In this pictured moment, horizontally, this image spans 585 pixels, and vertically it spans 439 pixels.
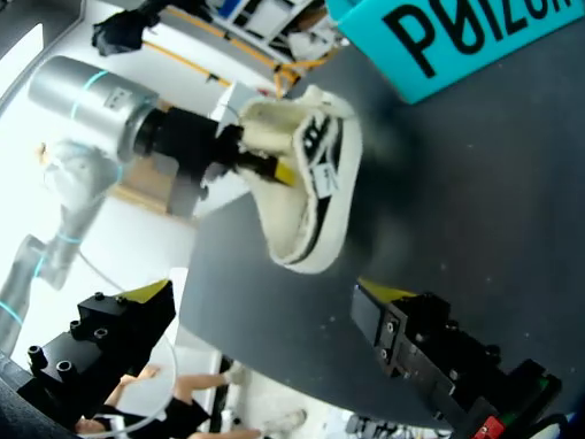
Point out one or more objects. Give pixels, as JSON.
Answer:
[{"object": "shoe", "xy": [305, 185]}]

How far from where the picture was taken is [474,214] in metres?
0.187

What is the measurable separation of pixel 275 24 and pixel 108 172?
7.563ft

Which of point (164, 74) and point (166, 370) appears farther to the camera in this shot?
point (164, 74)

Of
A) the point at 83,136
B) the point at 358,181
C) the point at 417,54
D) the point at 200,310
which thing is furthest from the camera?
the point at 200,310

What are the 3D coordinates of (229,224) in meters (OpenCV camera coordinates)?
(-0.163, 0.014, 0.618)

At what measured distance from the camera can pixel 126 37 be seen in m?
0.918

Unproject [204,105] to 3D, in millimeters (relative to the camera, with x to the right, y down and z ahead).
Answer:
(-763, -1000, 1865)

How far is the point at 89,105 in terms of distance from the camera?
0.163 metres

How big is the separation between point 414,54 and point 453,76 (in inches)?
2.58

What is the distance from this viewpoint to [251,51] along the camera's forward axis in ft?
5.823

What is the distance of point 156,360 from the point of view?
125.5cm

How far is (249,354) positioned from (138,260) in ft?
4.346

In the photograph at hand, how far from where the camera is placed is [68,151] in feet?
0.622

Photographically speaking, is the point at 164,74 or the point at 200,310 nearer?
the point at 200,310

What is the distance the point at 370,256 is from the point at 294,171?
0.453 ft

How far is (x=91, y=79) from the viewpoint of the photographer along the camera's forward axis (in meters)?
0.159

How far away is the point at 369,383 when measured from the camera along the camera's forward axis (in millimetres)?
207
